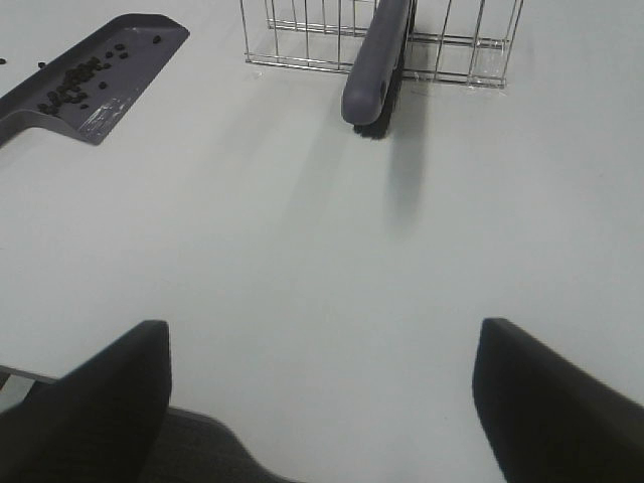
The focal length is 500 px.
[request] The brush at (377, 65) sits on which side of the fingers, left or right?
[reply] Right
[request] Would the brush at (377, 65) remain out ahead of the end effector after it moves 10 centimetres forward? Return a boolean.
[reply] True
